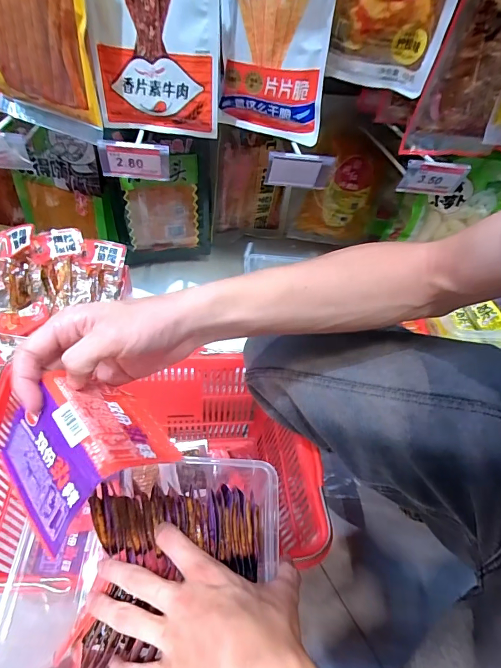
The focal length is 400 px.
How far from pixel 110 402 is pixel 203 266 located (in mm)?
618

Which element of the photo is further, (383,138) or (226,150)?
(226,150)

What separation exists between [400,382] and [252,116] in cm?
38.7

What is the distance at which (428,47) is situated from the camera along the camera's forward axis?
1.464 ft

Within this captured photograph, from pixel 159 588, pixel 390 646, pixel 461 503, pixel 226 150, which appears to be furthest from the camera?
pixel 226 150

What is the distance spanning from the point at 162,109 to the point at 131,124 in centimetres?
4.8

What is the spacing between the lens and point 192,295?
298mm

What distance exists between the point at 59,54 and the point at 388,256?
0.398 m

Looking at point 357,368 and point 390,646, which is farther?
point 390,646

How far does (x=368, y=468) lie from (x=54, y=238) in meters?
0.538

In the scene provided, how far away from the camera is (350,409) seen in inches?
16.55

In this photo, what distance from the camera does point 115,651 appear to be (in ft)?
0.892

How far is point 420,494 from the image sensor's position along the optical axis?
41.4cm

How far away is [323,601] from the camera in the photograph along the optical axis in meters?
0.556

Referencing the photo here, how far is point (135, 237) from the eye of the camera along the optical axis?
30.98 inches

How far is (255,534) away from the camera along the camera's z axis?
332mm

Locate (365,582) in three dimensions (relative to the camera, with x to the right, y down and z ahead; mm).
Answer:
(172, 374, 582)

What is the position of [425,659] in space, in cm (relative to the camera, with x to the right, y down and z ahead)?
(12.9, 24.1, 28.5)

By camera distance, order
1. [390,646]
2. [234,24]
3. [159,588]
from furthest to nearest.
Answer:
1. [390,646]
2. [234,24]
3. [159,588]

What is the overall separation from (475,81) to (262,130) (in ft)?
0.853

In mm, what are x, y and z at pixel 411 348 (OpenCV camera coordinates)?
(172, 16, 427)

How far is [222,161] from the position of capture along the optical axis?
2.598 ft

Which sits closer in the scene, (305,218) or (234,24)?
(234,24)
